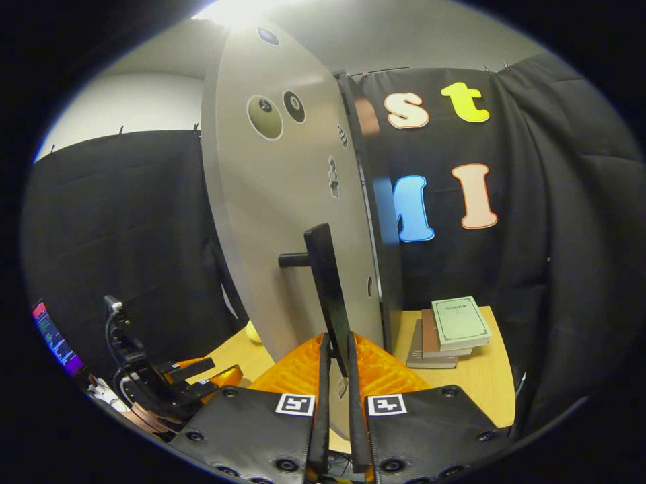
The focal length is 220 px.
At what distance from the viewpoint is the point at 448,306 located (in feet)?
2.146

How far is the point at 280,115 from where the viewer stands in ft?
0.471

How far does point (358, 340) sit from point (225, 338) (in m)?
1.186

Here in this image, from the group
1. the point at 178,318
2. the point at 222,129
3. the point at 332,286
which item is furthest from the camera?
the point at 178,318

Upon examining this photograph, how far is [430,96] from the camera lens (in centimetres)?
65.9

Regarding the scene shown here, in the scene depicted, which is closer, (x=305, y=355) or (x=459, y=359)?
(x=305, y=355)

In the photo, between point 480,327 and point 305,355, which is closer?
point 305,355

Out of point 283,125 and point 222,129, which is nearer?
point 222,129

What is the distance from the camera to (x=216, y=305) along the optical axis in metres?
0.974

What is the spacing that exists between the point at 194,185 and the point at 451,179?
3.826 feet

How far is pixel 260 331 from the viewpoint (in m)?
0.117

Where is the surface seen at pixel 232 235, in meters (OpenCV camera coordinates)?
(-0.046, -0.004, 0.102)

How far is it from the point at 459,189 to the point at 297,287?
0.852 m

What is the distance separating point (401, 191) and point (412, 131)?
1.014 feet

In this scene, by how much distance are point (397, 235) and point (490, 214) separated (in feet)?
1.492

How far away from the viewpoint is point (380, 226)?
41.9cm

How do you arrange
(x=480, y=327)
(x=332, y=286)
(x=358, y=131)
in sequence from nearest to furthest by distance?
(x=332, y=286) → (x=358, y=131) → (x=480, y=327)

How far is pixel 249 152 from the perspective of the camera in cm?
11.3

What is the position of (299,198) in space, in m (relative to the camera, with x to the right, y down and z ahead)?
(-0.019, -0.039, 0.166)

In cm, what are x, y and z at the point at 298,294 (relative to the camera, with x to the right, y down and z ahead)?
(-1.8, 4.3, 15.1)

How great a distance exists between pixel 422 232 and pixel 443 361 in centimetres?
56.6

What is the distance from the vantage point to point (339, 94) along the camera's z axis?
329 mm

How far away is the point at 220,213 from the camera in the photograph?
0.325ft
